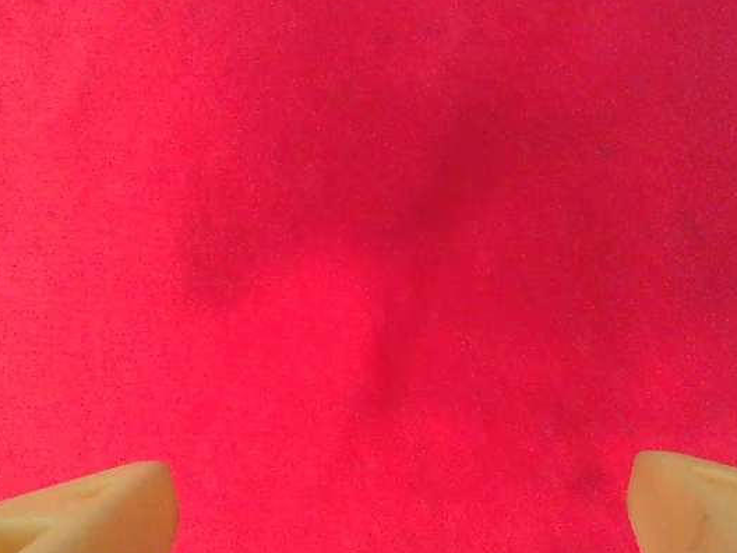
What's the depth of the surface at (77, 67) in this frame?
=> The depth of the surface at (77, 67) is 17 centimetres.
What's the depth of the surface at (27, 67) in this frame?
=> The depth of the surface at (27, 67) is 17 centimetres.
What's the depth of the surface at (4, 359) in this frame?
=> The depth of the surface at (4, 359) is 18 centimetres.
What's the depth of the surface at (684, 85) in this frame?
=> The depth of the surface at (684, 85) is 13 centimetres.
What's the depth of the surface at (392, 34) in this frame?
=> The depth of the surface at (392, 34) is 15 centimetres.
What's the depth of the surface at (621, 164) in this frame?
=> The depth of the surface at (621, 164) is 13 centimetres.
